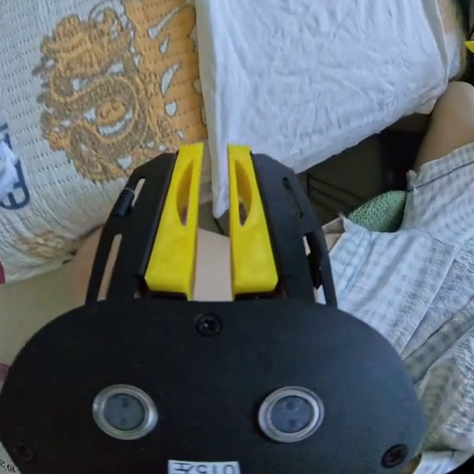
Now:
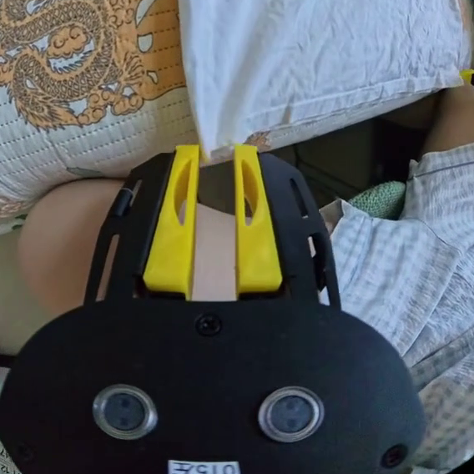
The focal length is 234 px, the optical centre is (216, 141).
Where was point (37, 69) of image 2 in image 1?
[90, 136]
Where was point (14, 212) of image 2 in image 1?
[67, 249]
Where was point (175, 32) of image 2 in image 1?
[194, 98]
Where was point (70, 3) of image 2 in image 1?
[108, 81]
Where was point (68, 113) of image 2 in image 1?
[118, 168]
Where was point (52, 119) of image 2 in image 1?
[105, 174]
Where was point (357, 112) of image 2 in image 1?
[358, 133]
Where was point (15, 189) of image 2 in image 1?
[72, 230]
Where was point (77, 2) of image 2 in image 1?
[113, 80]
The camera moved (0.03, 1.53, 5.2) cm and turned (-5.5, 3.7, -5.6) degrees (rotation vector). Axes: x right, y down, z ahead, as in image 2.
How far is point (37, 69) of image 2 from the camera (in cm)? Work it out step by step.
Same point in image 1: (90, 136)
Lens distortion: too large to triangulate
Depth by eye ≈ 13.0 cm
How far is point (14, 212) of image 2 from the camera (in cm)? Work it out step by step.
Same point in image 1: (67, 249)
Lens distortion: too large to triangulate
Depth by eye ≈ 17.4 cm
